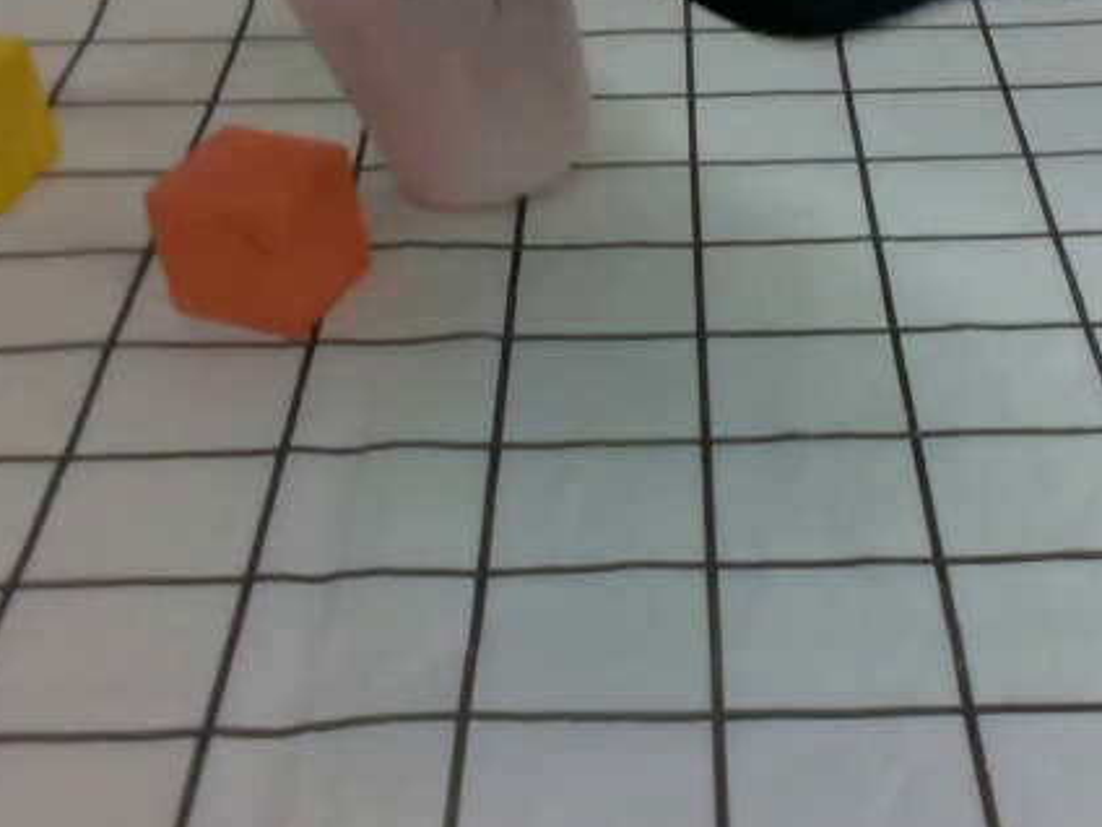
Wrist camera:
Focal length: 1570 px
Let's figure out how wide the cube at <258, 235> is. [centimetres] I'd put it at 4.5 centimetres.
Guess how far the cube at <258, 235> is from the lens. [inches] Maybe 12.5 inches.
